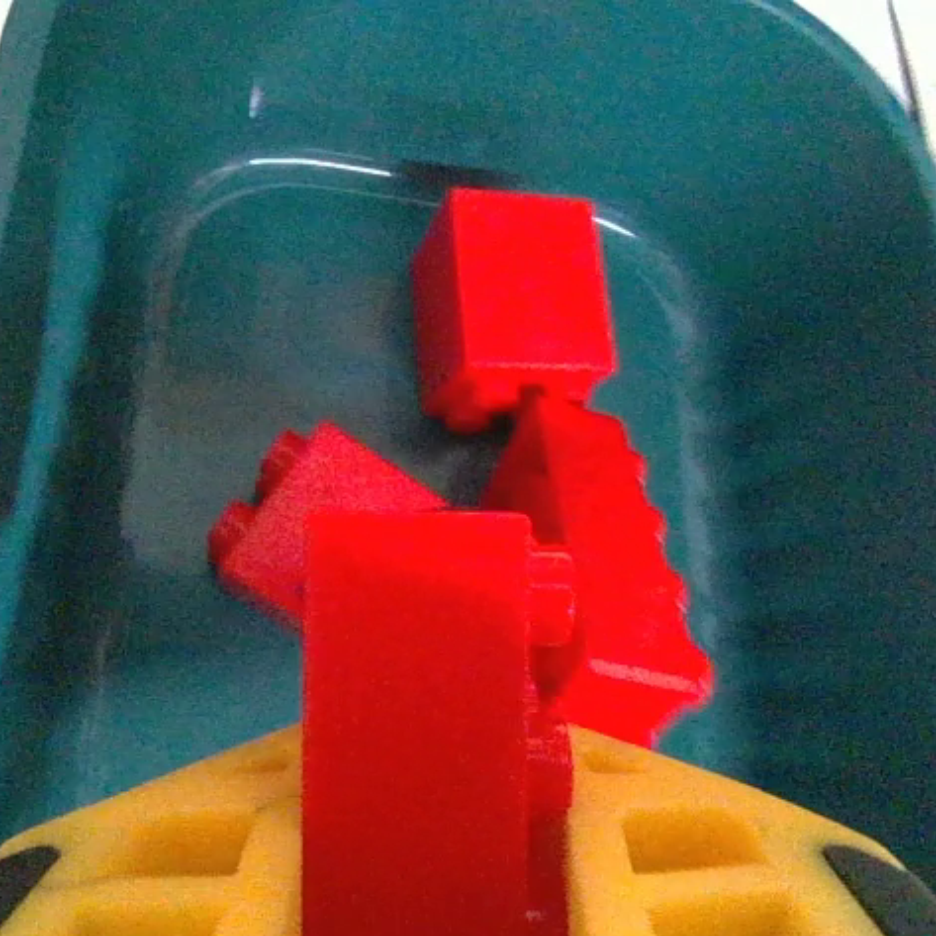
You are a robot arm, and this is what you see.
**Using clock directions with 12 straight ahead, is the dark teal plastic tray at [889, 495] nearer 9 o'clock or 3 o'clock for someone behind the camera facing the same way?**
3 o'clock

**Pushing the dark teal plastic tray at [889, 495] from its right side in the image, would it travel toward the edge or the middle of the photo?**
the middle

